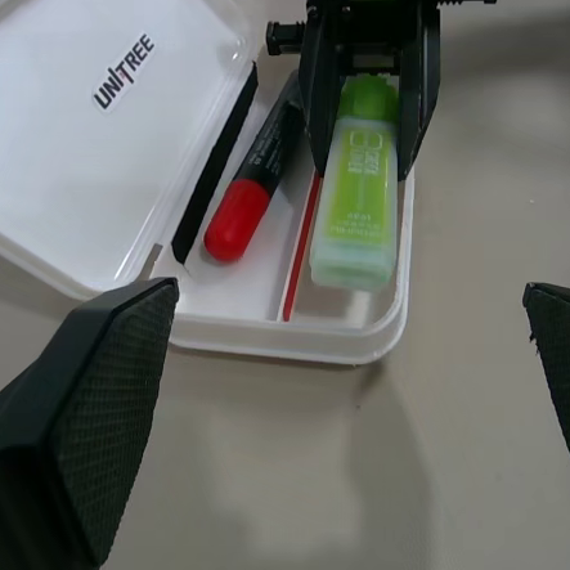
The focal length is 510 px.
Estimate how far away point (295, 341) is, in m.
0.165
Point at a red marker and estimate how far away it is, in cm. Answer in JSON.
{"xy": [246, 200], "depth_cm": 20.8}
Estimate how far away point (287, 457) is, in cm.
16.1
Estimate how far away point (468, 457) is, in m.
0.156
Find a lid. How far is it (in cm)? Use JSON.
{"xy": [68, 107], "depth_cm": 18.6}
